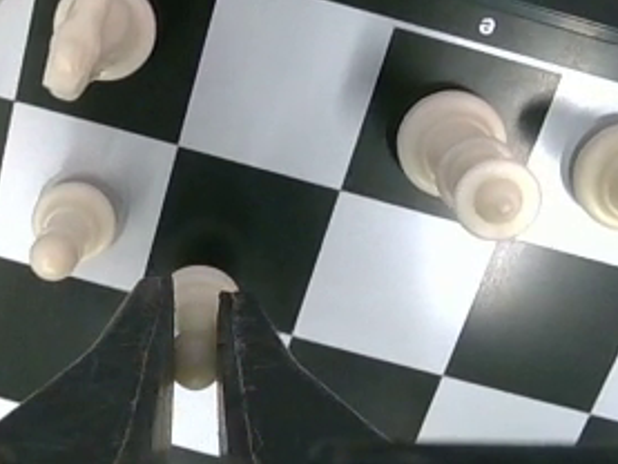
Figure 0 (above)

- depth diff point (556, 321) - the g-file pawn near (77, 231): 2.4 centimetres
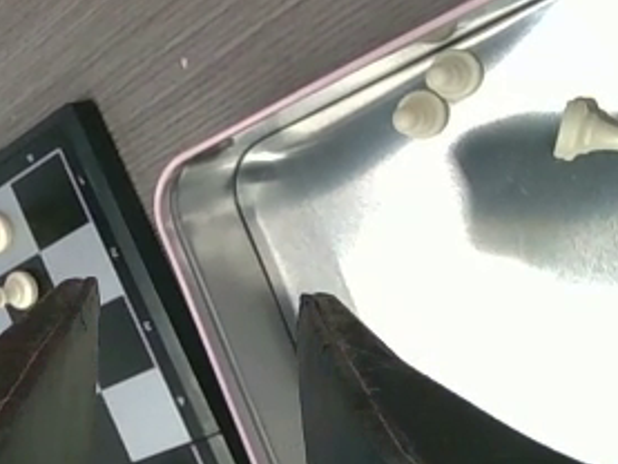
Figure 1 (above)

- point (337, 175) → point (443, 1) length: 6.7 centimetres
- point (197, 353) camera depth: 33.8 centimetres
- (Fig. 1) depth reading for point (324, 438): 11.2 centimetres
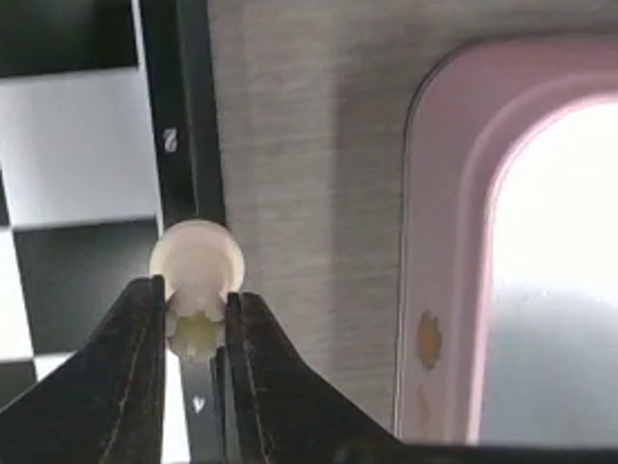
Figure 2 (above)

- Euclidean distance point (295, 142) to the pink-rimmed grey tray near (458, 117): 4.3 centimetres
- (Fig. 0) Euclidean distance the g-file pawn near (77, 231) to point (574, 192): 9.0 centimetres
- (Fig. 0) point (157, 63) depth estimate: 15.5 centimetres
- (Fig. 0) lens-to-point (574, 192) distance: 16.4 centimetres
